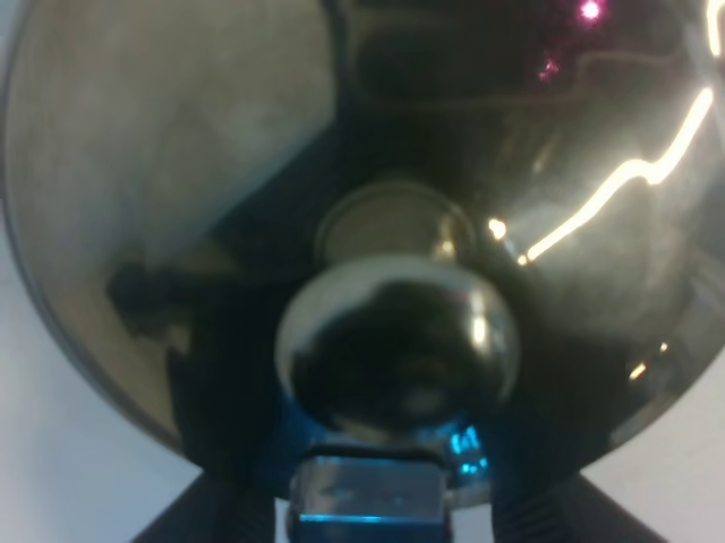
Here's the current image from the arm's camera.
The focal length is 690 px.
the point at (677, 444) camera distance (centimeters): 21.2
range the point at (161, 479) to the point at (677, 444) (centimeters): 15.8
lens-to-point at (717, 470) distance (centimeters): 21.6
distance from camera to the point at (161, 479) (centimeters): 21.1
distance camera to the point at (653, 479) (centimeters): 21.9
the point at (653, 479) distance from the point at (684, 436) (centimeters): 1.8
